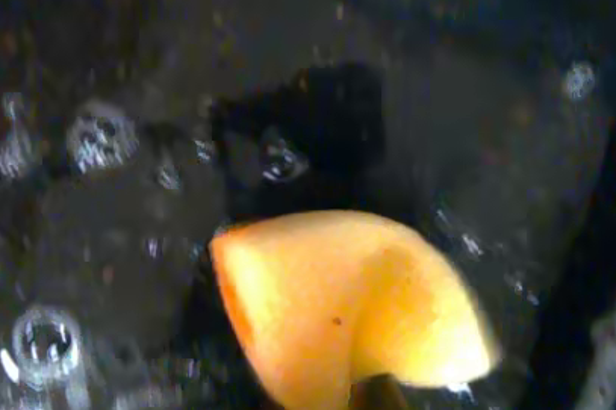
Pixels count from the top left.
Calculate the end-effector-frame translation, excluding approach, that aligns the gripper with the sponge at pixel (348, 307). Right: 0.3 centimetres / up: 1.8 centimetres.
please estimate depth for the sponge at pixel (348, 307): 8.4 centimetres.
